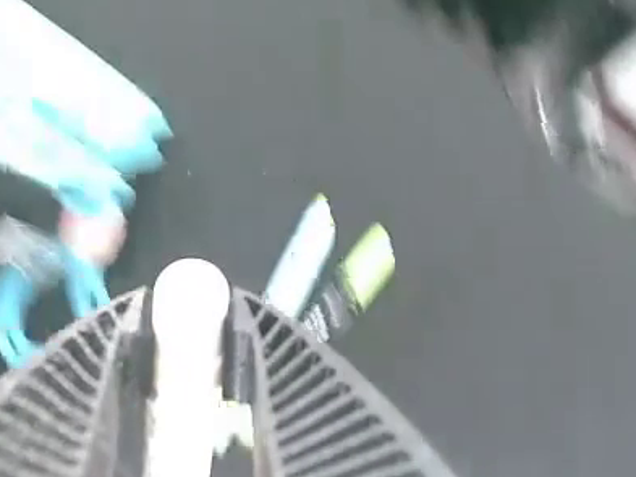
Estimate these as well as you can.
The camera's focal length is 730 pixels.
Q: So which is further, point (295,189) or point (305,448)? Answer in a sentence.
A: Point (295,189) is deeper.
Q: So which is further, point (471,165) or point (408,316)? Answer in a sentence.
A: Point (471,165) is deeper.
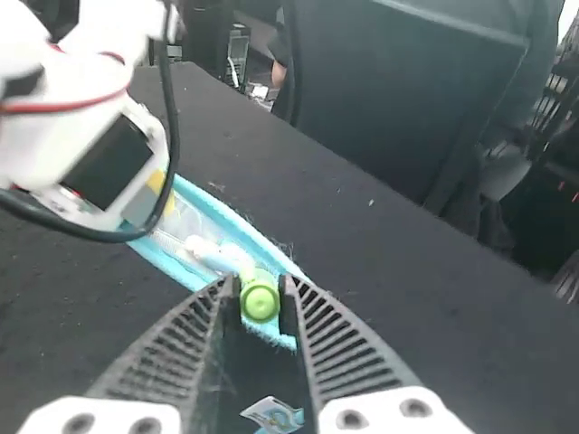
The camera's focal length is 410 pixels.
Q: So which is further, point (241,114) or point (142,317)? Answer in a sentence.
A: Point (241,114) is deeper.
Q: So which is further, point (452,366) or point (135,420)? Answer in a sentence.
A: Point (452,366) is deeper.
